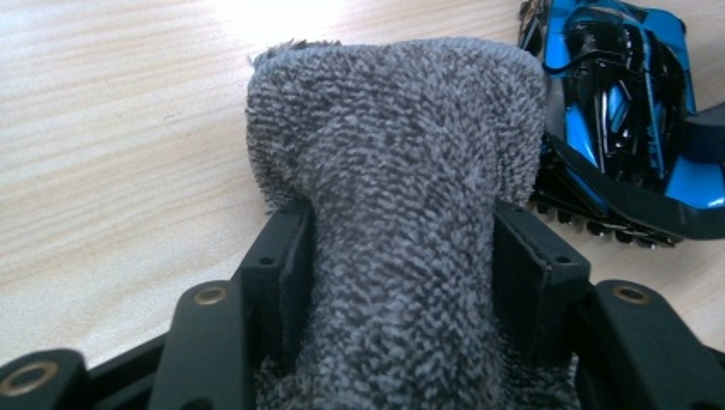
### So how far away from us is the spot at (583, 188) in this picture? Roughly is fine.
around 0.11 m

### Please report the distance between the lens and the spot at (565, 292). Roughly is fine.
around 0.07 m

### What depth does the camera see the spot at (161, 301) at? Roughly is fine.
around 0.11 m

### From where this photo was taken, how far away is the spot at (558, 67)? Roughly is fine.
around 0.14 m

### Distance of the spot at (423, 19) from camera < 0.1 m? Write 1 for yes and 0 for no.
0

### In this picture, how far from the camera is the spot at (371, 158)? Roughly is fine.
around 0.08 m

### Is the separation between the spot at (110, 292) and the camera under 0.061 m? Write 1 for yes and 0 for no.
0

